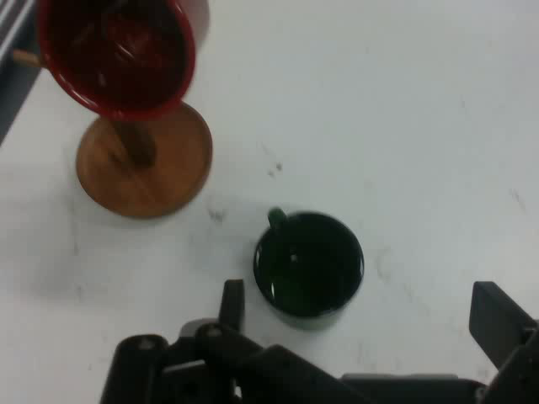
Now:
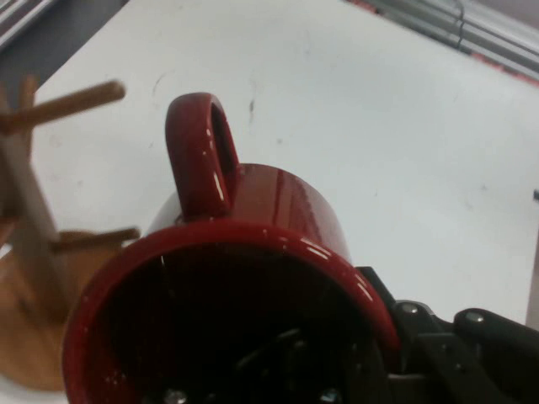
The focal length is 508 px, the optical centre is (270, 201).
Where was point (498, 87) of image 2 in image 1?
out of view
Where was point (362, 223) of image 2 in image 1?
[381, 29]
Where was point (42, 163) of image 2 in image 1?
hidden
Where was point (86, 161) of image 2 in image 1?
hidden
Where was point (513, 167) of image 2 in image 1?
out of view
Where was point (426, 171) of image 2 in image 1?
out of view
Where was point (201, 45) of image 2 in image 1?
out of view
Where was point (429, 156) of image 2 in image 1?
out of view
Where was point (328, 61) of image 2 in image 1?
out of view
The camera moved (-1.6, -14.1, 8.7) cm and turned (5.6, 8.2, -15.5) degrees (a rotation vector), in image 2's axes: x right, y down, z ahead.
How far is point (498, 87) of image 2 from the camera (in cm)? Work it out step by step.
Same point in image 1: out of view, so can't triangulate
Depth ≈ 74.6 cm
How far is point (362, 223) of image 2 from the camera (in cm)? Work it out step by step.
Same point in image 1: (381, 29)
Lens distortion: small
Without the rotation = (381, 29) rotated by (-5.6, -8.2, 15.5) degrees = (339, 110)
Parallax in y = 110 - 223 = -113 px
Pixels from centre = 110 - 201 = -91 px
Depth = (focal length × move down - pixels from centre × move ahead) / parallax = (508 × (-14.1) - (-91) × 8.7) / (-113) = (-7162.8 - (-791.7)) / (-113) = -6371.1 / (-113) = 56.4 cm
